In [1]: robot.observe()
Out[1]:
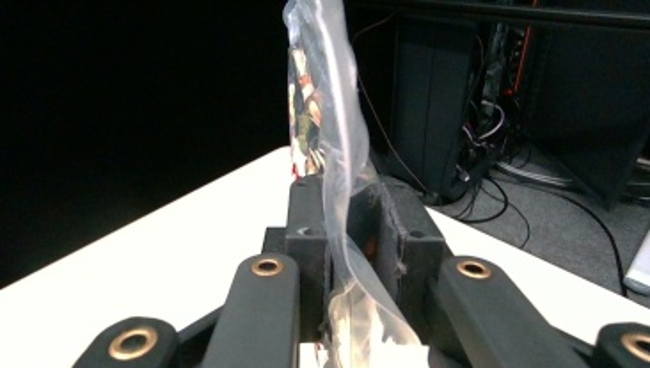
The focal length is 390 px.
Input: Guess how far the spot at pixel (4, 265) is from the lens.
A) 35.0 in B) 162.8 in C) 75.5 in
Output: A
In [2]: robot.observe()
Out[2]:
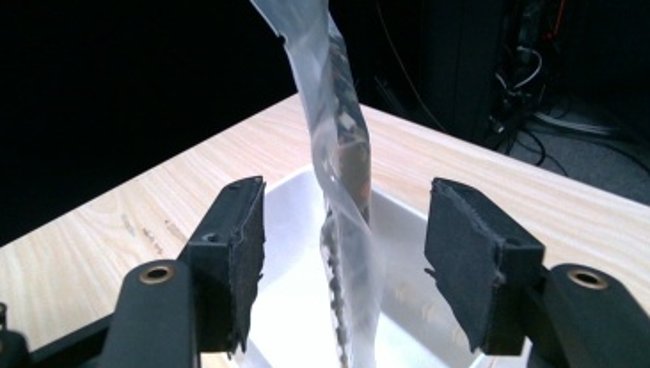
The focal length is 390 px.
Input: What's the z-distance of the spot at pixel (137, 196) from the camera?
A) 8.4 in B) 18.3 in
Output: B
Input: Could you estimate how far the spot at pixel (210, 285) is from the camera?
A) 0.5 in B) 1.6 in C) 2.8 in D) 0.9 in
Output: C
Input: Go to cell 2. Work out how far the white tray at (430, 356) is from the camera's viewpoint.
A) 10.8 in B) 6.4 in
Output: A
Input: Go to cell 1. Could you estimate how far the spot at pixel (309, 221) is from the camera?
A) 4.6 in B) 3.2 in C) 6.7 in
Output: B
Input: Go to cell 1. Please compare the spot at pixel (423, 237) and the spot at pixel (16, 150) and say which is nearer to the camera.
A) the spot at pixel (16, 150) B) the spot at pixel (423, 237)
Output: B
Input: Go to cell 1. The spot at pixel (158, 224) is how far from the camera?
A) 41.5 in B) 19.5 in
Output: B
